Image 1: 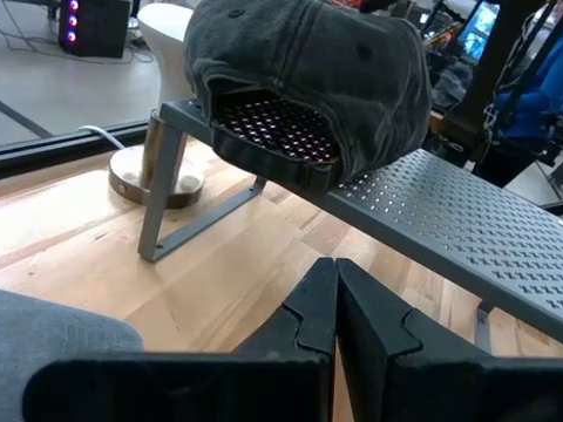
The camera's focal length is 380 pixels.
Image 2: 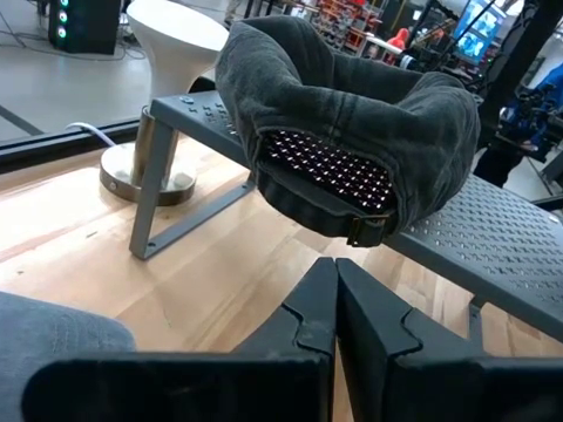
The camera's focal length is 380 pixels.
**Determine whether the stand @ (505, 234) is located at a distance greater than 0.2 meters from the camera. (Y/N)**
Y

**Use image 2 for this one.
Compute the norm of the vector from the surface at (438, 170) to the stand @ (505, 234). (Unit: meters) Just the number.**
0.131

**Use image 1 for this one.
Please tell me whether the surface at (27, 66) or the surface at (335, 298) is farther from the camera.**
surface at (27, 66)

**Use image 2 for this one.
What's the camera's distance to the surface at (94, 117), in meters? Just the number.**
2.398

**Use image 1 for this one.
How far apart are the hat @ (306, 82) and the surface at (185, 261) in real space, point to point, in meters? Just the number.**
0.198

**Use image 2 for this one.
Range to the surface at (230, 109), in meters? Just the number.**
0.216

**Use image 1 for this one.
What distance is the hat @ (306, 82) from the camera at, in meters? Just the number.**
0.230

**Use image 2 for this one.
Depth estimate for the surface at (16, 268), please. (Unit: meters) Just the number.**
0.281

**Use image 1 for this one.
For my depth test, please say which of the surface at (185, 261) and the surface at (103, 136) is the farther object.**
surface at (103, 136)

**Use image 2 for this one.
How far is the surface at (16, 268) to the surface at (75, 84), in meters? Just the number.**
2.854

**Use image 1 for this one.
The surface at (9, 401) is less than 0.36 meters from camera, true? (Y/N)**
Y

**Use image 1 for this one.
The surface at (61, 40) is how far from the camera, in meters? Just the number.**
3.113

